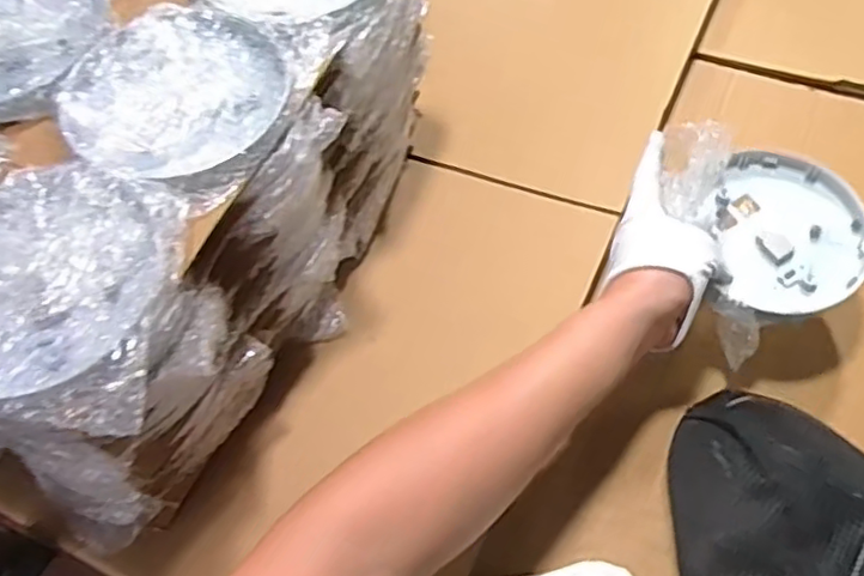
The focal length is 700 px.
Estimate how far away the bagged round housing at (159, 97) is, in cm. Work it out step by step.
Opposite edges: (84, 55), (273, 148)
Real span ≈ 12.8 cm
Span in the image = √((273 − 84)² + (148 − 55)²) = 211 px
Depth = focal length × real span / span in the image = 700 × 12.8 / 211 = 42.5 cm
